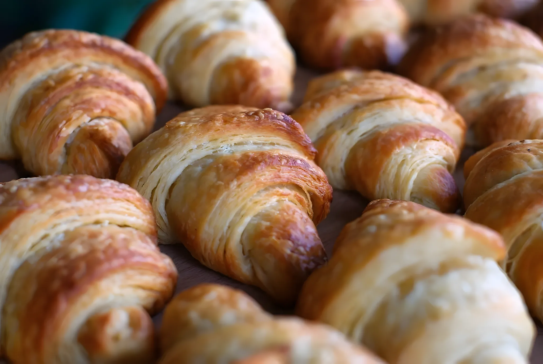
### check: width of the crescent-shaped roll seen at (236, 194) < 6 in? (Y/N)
Y

